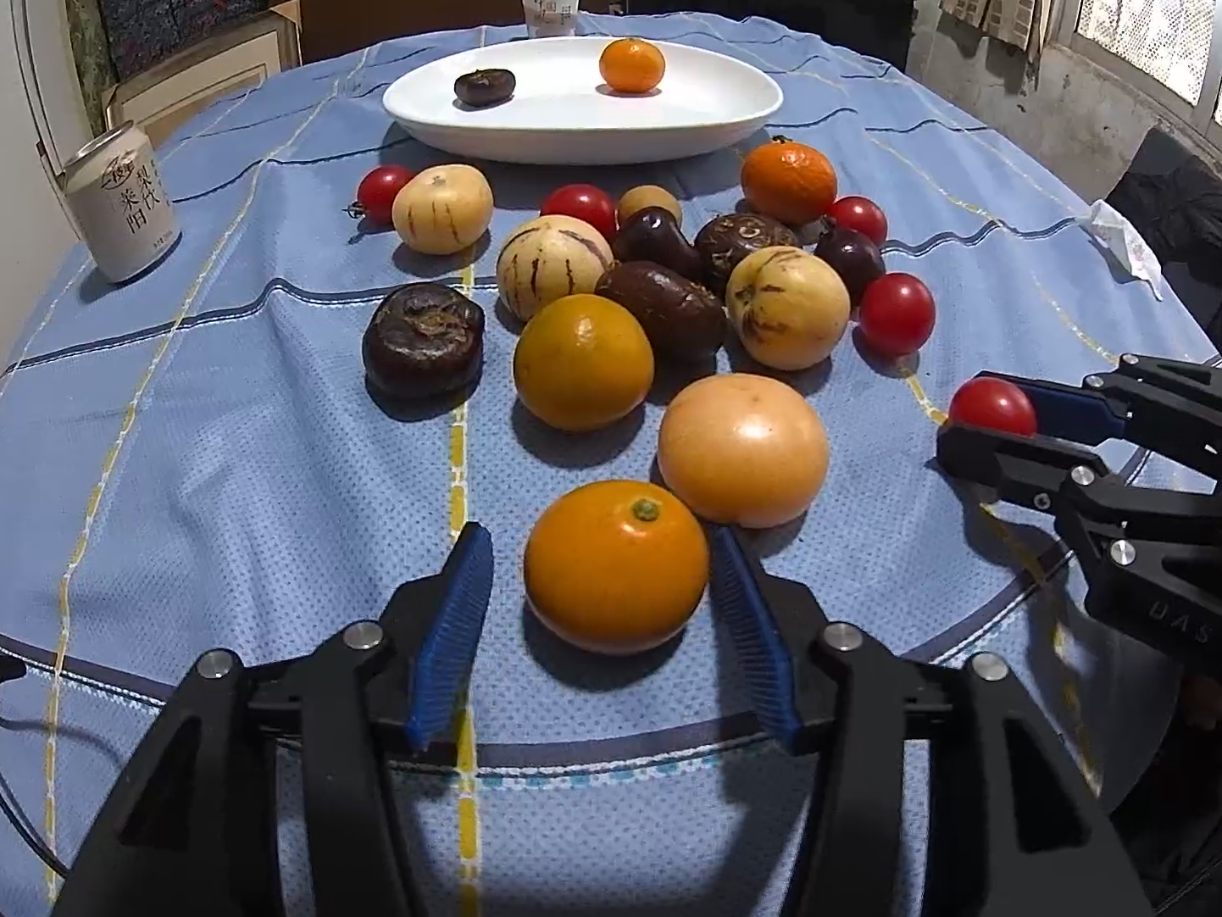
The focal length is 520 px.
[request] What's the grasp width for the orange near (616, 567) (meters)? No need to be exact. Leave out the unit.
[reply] 0.04
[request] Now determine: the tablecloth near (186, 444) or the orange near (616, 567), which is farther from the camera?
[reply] tablecloth
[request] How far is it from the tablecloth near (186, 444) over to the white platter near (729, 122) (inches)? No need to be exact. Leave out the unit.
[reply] 11
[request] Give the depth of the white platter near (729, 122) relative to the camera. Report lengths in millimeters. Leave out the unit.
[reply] 220
